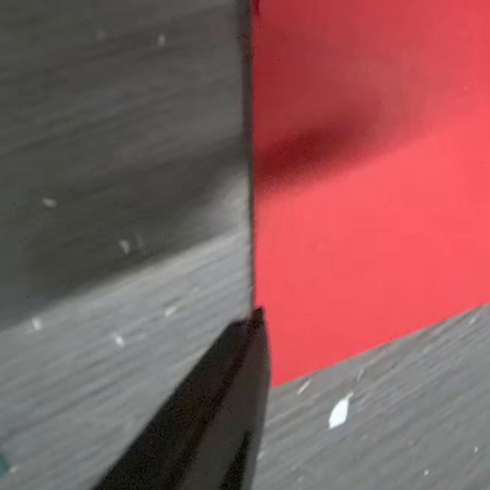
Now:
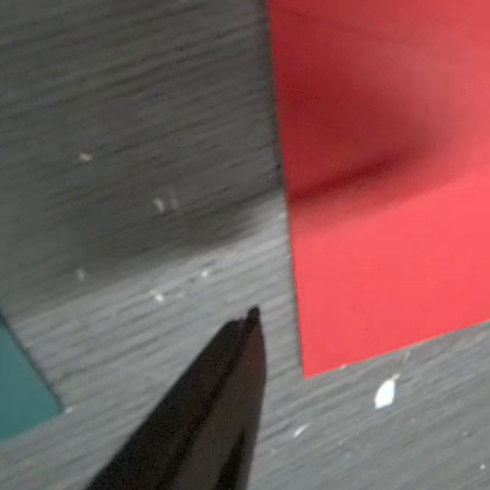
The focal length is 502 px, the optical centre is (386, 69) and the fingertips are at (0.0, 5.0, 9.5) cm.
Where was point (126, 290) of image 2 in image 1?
[85, 335]
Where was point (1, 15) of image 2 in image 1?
out of view
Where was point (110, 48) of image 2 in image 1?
[81, 92]
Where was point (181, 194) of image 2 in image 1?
[148, 234]
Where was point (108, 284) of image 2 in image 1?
[66, 331]
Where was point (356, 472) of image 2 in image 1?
out of view
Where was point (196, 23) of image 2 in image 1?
[172, 65]
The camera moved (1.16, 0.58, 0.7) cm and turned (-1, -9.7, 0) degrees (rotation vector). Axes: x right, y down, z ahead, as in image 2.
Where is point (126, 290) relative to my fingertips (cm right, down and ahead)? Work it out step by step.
Same point in image 1: (85, 335)
Lens distortion: small
With the camera's turn undone = (85, 335) rotated by (1, 9.7, 0) degrees = (193, 303)
Parallax in x = 193 − 126 = 67 px
Pixels from centre = 193 − 386 = -193 px
Depth = (focal length × move right − pixels from centre × move ahead) / parallax = (502 × 1.16 − (-193) × 0.7) / 67 = (582.32 − (-135.1)) / 67 = 717.42 / 67 = 10.7 cm
Right of the camera ≈ -5.6 cm
Down from the camera ≈ 4.4 cm
Offset = (right, down, depth) − fingertips = (-5.6, 4.4, 10.7) − (0.0, 5.0, 9.5) = (-5.6, -0.6, 1.2) cm
Between the fingers? no
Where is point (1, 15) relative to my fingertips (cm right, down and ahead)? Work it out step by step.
Same point in image 1: out of view, so can't triangulate
Estimated depth ≈ 8.5 cm
Right of the camera = (x − centre x) × depth / focal length = (1 − 386) × 8.5 / 502 = -6.5 cm
Down from the camera = (y − centre y) × depth / focal length = (15 − 69) × 8.5 / 502 = -0.9 cm
Offset = (right, down, depth) − fingertips = (-6.5, -0.9, 8.5) − (0.0, 5.0, 9.5) = (-6.5, -5.9, -1.0) cm
Between the fingers? no
